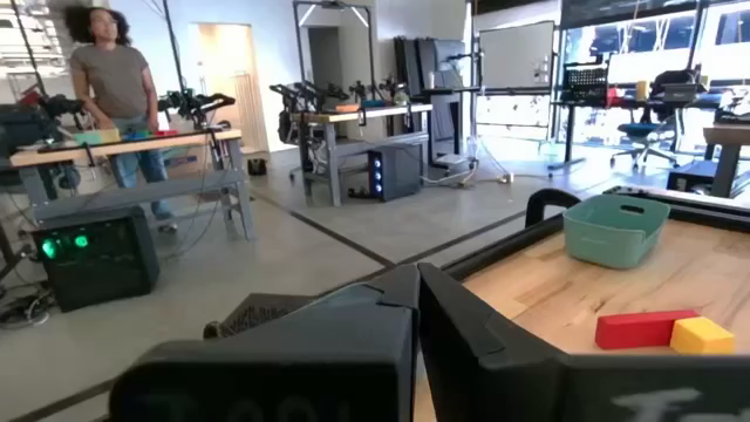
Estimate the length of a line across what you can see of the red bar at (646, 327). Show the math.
Real span: about 3.0 cm
Opposite edges: (646, 313), (648, 346)
Apparent span = sqrt((648 - 646)^2 + (346 - 313)^2) = 33 px
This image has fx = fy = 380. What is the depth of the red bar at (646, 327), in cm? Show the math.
Distance from the camera = focal length * real span / apparent span = 380 * 3.0 / 33 = 34.5 cm
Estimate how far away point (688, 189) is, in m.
2.270
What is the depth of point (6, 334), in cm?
184.3
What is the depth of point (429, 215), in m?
3.137
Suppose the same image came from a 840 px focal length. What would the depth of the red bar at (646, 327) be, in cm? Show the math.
Distance from the camera = focal length * real span / apparent span = 840 * 3.0 / 33 = 76.4 cm
